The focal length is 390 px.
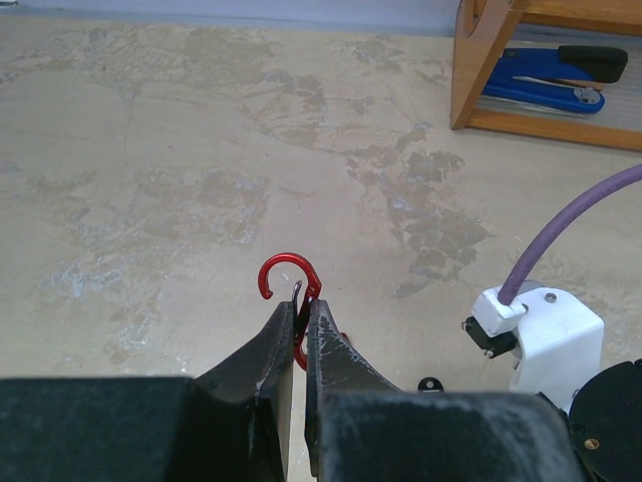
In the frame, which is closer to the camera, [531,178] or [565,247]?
[565,247]

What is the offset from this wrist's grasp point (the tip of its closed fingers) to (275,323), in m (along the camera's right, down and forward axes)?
(-0.007, -0.001, -0.032)

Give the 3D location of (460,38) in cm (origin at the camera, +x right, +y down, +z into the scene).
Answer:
(15.7, -23.9, 45.0)

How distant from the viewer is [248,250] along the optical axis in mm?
384

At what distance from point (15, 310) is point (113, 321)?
0.096m

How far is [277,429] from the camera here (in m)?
0.070

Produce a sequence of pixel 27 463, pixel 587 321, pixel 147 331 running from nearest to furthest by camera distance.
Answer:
pixel 27 463 → pixel 587 321 → pixel 147 331

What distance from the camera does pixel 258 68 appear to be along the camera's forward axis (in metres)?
0.468

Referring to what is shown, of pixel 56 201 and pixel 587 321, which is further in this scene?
pixel 56 201

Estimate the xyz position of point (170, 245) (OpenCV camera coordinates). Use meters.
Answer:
(-0.155, 0.001, 0.386)

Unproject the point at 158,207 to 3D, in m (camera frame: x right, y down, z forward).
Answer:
(-0.172, -0.038, 0.401)

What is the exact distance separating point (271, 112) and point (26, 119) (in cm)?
28.0

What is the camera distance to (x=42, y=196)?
405 millimetres

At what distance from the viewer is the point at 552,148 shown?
0.429 metres

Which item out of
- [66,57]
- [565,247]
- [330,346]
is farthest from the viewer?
[66,57]

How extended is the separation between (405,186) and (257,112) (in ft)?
0.616

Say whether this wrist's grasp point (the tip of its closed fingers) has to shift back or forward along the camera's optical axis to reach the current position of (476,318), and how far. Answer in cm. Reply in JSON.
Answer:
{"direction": "forward", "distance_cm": 7.0}

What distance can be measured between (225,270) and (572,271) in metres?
0.338

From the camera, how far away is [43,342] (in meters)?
0.352

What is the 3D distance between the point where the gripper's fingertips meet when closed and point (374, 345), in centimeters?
22.1

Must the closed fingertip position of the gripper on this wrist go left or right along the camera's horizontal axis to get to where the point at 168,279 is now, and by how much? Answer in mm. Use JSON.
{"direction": "left", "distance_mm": 144}

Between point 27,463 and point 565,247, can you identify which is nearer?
point 27,463

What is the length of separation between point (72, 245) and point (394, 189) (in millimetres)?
331

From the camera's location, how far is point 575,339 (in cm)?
19.4

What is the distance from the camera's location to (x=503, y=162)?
16.62 inches

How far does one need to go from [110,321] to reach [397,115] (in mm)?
366

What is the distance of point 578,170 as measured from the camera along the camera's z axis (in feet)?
1.374
